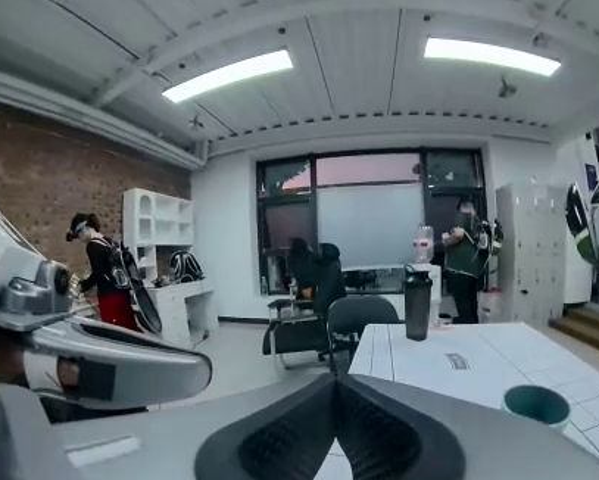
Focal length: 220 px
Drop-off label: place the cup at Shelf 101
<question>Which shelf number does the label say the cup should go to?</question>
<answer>Shelf 101</answer>
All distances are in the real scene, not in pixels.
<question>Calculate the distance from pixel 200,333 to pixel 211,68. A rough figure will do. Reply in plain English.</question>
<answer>The estimated distance from pixel 211,68 to pixel 200,333 is 3.0 meters.</answer>
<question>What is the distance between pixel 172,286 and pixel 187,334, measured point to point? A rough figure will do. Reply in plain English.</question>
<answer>The distance of pixel 172,286 from pixel 187,334 is about 0.6 meters.</answer>
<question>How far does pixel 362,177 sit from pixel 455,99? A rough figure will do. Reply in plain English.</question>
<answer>Between pixel 455,99 and pixel 362,177, the distance is 1.6 meters.</answer>
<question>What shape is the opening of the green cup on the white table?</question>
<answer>The opening of the cup is round.</answer>
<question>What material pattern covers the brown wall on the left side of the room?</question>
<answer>Brick</answer>
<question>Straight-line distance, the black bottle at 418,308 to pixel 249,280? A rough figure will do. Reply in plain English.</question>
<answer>Measured in 3D, the distance from the black bottle at 418,308 to pixel 249,280 is 3.0 meters.</answer>
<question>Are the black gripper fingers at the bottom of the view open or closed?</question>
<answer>The gripper looks closed, with its fingertips meeting.</answer>
